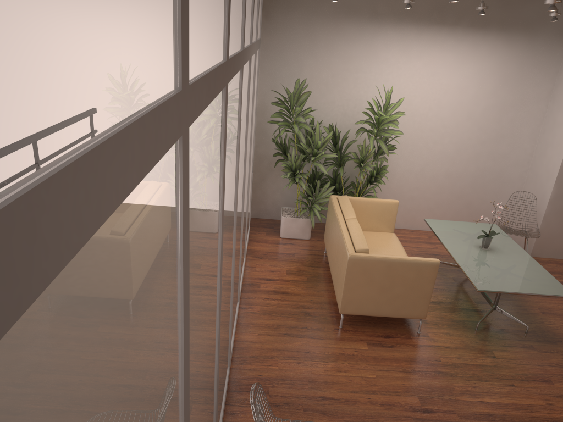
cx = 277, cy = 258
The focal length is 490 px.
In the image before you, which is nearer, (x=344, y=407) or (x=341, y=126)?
(x=344, y=407)

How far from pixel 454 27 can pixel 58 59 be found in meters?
6.83

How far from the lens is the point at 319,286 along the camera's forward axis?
18.2 ft

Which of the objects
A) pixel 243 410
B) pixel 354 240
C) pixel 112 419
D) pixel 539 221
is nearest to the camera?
pixel 112 419

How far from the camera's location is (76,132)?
524mm

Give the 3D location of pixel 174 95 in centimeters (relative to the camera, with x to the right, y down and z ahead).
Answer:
(-21, -33, 99)

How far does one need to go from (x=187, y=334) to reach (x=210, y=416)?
4.08ft

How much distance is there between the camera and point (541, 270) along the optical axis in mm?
5060

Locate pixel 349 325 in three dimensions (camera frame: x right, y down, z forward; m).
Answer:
(0.71, 0.67, 4.85)

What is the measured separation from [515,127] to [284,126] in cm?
327

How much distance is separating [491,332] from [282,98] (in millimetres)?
3963

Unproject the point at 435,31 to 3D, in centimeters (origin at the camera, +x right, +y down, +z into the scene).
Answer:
(202, -291, 622)

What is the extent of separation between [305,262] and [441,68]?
3157mm

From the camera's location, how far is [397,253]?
5.51 metres

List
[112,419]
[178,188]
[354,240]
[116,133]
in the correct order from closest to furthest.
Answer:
[116,133], [112,419], [178,188], [354,240]

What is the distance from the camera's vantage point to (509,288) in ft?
15.2

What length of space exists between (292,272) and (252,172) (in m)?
1.49

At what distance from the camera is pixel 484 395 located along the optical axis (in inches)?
159

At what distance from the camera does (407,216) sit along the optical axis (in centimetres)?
732

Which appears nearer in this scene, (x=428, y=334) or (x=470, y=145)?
(x=428, y=334)

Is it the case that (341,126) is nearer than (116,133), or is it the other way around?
(116,133)

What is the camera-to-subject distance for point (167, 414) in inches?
48.2

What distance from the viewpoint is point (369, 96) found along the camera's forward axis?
657 centimetres
